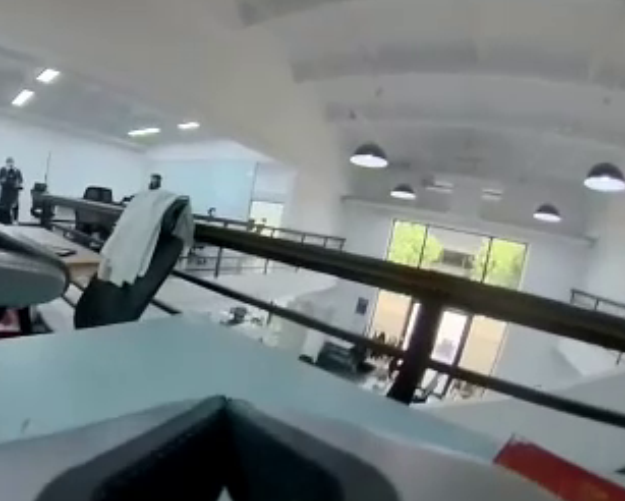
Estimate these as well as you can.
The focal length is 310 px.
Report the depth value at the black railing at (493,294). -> Its depth is about 2.5 feet.
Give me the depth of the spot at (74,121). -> 14.6 feet.
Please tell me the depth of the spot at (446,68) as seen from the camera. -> That's 12.9 feet.
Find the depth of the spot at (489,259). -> 19.8 feet from the camera.
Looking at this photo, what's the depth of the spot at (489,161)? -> It's 17.8 feet away.
